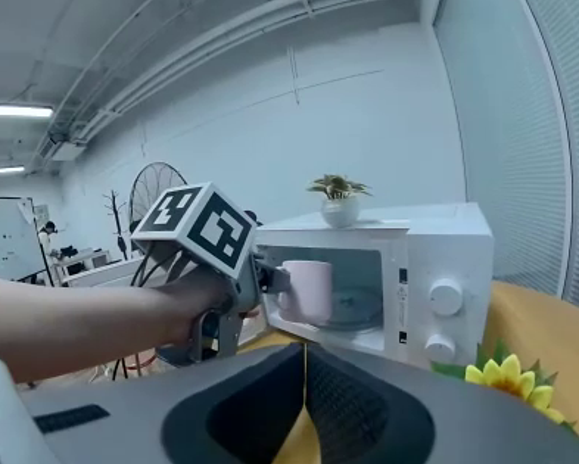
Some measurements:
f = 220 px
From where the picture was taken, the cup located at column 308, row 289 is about 299 millimeters away.
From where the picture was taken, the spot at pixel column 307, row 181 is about 2130 millimeters away.
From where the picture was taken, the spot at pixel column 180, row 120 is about 2625 millimeters away.
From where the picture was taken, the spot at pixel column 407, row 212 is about 375 millimeters away.
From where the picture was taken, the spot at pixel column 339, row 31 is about 1789 millimeters away.
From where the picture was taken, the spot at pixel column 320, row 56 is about 1911 millimeters away.
